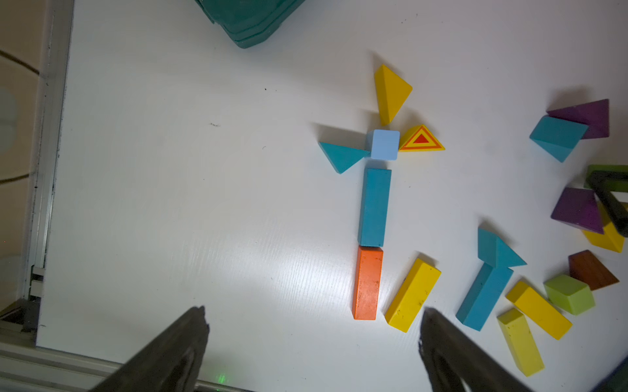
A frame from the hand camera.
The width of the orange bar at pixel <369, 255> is 3 cm.
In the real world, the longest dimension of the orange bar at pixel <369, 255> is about 9 cm.
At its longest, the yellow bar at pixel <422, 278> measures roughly 9 cm.
